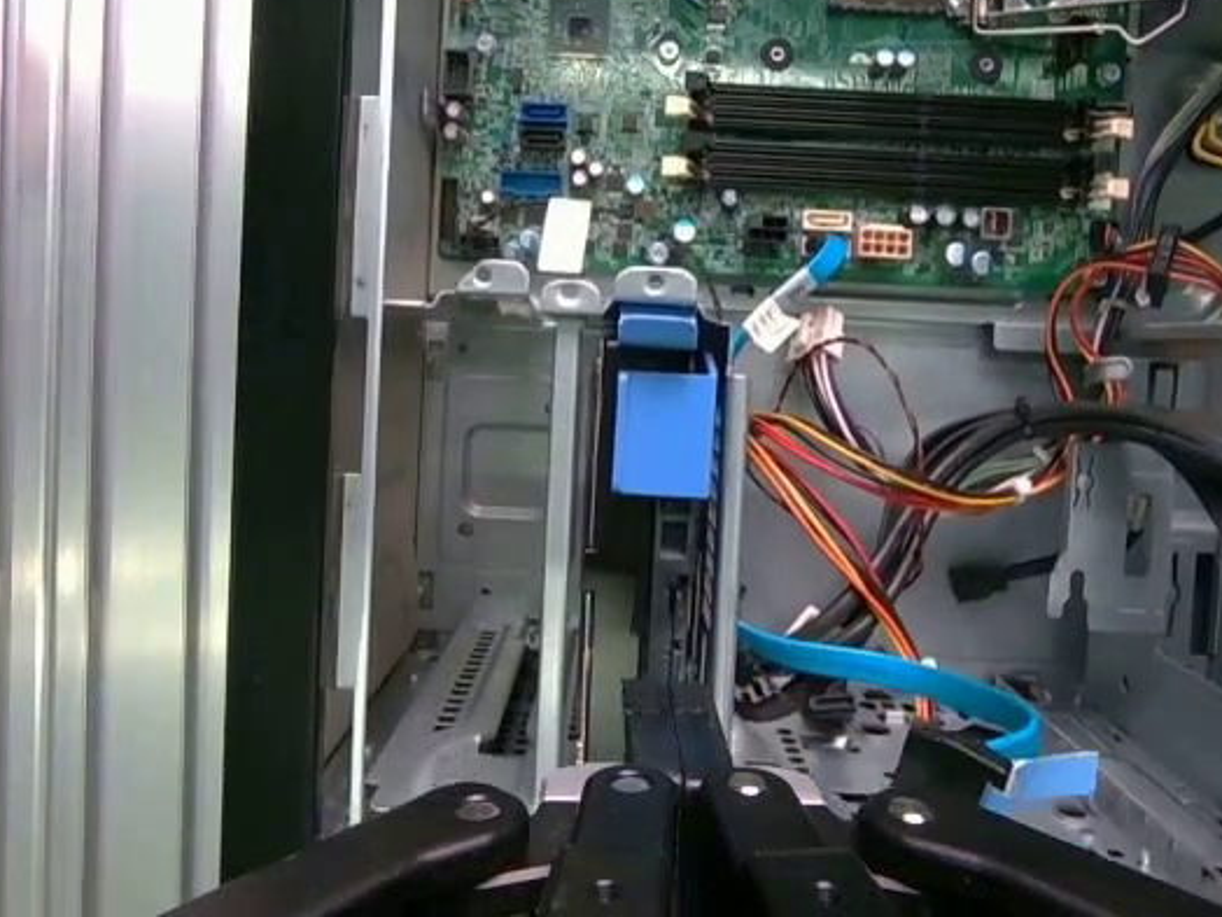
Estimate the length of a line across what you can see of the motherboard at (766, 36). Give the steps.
Real size: about 24.0 cm
Opposite edges: (448, 27), (1124, 47)
Size in the image = sqrt((1124 - 448)^2 + (47 - 27)^2) = 676 px
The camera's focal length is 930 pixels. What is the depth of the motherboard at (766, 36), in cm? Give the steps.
Depth = focal length * real size / size in the image = 930 * 24.0 / 676 = 33.0 cm
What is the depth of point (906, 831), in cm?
10.3
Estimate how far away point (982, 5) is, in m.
0.32
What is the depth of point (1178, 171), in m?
0.34
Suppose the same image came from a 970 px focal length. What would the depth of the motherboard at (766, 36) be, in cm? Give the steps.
Depth = focal length * real size / size in the image = 970 * 24.0 / 676 = 34.4 cm
